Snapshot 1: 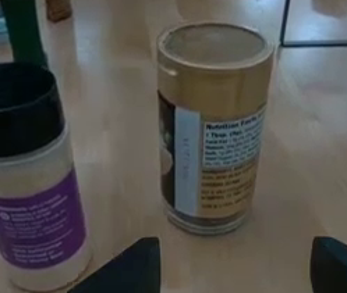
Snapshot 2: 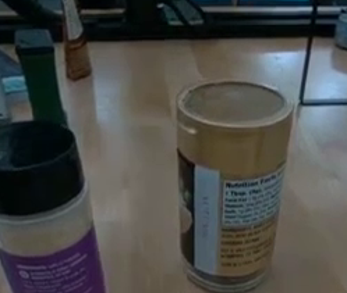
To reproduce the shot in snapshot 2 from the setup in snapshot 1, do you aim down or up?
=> up
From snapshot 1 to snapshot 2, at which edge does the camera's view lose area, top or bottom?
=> bottom
